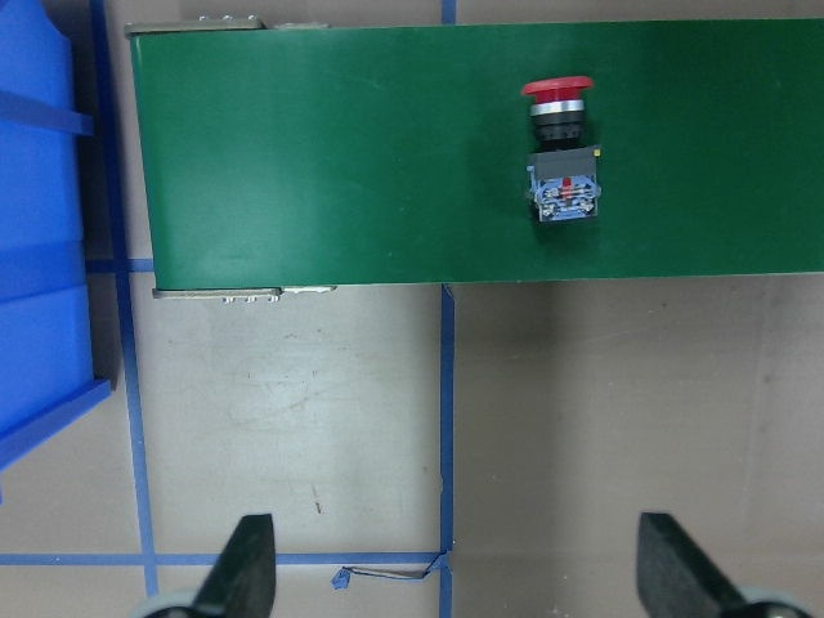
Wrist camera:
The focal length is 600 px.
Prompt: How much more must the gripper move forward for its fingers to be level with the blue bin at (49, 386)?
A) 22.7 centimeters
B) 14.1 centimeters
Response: A

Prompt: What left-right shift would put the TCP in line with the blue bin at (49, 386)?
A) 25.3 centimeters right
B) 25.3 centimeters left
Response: B

